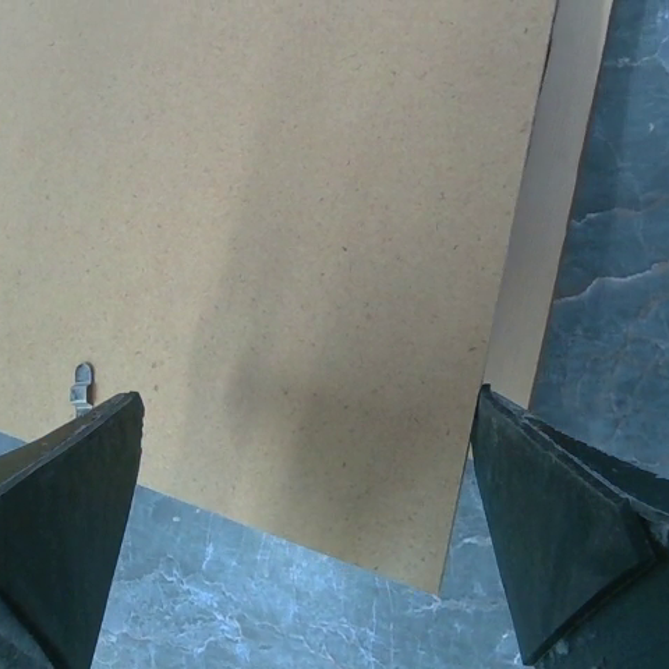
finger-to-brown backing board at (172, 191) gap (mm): 90
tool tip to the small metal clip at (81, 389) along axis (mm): 32
